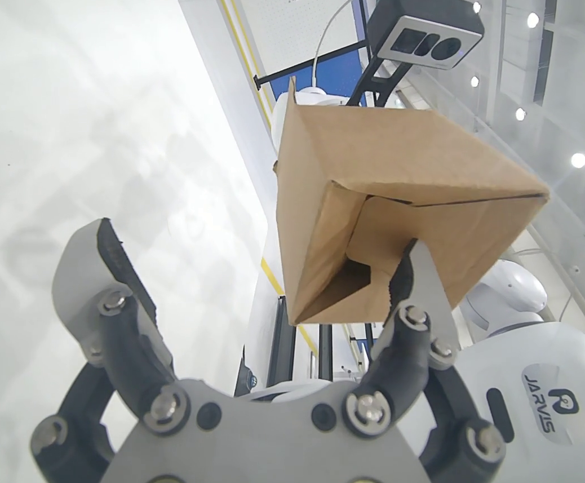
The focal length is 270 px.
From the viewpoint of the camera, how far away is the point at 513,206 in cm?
10.1

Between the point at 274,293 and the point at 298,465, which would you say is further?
the point at 274,293

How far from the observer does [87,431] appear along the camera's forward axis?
6.4cm

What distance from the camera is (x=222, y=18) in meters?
2.165

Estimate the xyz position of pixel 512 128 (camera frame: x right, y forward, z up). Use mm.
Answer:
(3438, 4212, 1763)

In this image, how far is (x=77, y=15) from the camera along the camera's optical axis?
0.240 m

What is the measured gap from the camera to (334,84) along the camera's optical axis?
8.563 ft

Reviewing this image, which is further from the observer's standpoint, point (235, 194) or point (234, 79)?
point (234, 79)

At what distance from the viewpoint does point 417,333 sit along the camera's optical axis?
0.081 meters

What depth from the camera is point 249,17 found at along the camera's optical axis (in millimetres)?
2274

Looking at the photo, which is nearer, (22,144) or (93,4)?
(22,144)

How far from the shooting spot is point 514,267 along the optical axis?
536mm

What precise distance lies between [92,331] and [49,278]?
0.196 m

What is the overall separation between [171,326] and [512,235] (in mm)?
354

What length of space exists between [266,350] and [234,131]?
1.748m

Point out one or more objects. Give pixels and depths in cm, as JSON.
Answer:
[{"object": "white wall panel", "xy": [312, 27], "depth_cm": 229.0}]

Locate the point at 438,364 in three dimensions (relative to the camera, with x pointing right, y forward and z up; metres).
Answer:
(0.042, 0.081, -0.035)

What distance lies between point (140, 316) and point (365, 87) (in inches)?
9.65
